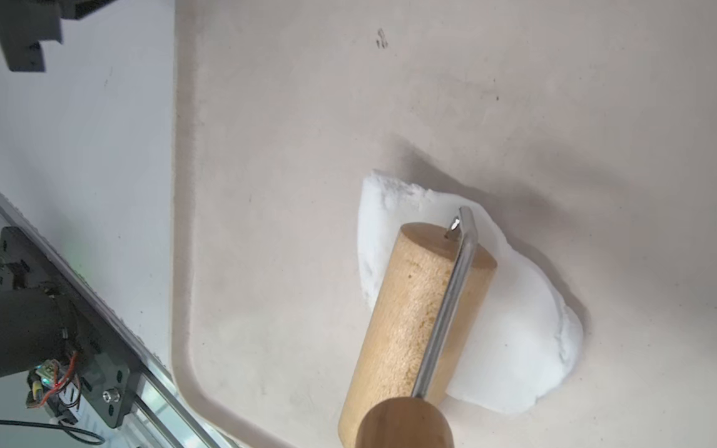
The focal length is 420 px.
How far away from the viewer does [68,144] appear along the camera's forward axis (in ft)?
1.180

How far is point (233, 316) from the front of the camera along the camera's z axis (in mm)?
274

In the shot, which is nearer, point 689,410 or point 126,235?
point 689,410

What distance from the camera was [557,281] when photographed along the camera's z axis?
179 mm

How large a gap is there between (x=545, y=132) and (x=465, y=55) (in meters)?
0.048

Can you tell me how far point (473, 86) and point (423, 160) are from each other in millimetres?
36

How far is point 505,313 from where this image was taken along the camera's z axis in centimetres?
18.8

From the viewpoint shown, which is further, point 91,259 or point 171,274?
point 91,259

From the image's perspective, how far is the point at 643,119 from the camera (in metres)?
0.165

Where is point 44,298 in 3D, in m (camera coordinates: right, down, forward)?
(-0.267, 0.061, 0.357)

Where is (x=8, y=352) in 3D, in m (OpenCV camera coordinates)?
(-0.275, 0.095, 0.325)

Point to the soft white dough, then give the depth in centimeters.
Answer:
(521, 334), 18.5 centimeters

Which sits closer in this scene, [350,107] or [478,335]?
[478,335]

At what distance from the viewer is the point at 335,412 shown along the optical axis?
0.783 ft

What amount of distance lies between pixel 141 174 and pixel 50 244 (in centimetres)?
15.0

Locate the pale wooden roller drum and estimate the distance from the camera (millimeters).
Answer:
(413, 322), 157 millimeters

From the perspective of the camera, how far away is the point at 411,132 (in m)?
0.209

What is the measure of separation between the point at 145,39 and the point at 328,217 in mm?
179

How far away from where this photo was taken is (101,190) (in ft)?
1.122
